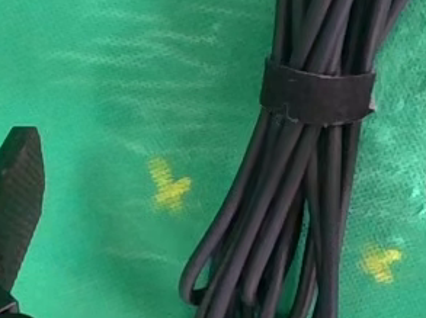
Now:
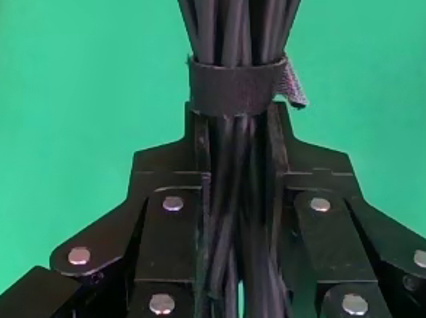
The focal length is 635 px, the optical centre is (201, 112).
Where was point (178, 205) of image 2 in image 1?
on the gripper
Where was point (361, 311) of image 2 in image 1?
on the gripper
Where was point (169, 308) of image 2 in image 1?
on the gripper
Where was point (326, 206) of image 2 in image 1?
on the gripper
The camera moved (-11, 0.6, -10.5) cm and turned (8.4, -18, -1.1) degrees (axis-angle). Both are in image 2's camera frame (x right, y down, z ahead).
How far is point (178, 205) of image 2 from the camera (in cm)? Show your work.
In image 1: it moves with the camera, so can't triangulate
Estimated depth ≈ 12.3 cm
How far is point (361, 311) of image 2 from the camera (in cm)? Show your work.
In image 1: it moves with the camera, so can't triangulate
Estimated depth ≈ 9.3 cm
